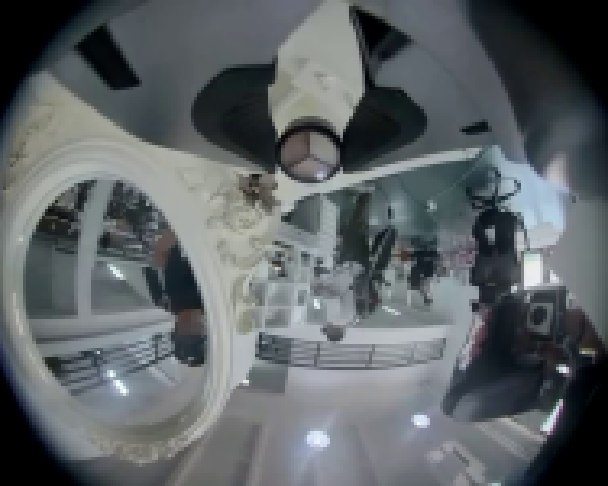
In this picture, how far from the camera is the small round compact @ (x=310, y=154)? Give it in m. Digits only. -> 0.097
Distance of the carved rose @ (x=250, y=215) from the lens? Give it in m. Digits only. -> 0.256
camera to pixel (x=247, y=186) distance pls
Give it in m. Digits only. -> 0.204
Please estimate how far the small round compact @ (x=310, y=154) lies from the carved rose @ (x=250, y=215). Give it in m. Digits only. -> 0.192
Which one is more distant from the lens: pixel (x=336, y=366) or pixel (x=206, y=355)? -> pixel (x=336, y=366)
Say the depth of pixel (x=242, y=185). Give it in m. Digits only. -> 0.204
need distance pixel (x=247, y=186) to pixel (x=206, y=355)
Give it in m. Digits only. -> 0.336
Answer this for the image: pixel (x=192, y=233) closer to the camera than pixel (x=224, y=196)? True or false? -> true
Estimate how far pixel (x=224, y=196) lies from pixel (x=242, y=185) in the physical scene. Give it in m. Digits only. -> 0.062
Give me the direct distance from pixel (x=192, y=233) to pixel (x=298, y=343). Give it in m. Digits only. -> 3.912
